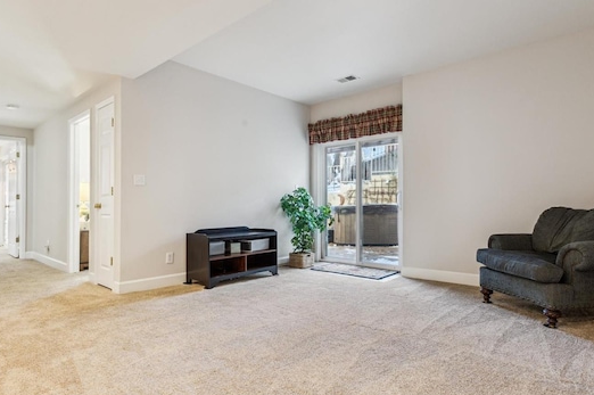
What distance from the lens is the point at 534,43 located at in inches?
149

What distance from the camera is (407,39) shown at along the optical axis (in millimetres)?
3632

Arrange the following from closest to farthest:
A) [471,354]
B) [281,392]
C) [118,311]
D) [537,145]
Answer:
[281,392], [471,354], [118,311], [537,145]

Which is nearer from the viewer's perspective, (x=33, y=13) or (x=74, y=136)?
(x=33, y=13)

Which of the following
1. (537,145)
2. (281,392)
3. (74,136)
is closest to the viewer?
(281,392)

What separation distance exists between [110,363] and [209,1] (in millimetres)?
2289

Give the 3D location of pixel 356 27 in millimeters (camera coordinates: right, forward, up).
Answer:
(541, 3379, 1534)

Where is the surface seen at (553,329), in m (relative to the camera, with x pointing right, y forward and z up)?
(1.84, 2.64, -0.95)

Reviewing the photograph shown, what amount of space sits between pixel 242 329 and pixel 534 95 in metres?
3.63

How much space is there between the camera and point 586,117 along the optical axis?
11.5 feet

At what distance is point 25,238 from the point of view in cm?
625

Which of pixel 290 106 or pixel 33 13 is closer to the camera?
pixel 33 13

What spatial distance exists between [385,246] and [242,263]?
214 cm

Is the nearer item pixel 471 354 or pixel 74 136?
pixel 471 354

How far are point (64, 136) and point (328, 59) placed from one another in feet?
12.7

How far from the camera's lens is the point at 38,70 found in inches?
142

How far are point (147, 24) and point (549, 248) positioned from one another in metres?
3.82

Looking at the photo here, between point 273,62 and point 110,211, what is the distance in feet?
7.98

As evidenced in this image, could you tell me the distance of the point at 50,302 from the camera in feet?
11.1

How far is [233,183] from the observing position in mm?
4839

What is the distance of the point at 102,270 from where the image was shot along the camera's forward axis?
160 inches

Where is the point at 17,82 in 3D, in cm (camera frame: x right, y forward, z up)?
(-304, 400, 125)

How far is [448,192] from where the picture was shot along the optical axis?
436 centimetres
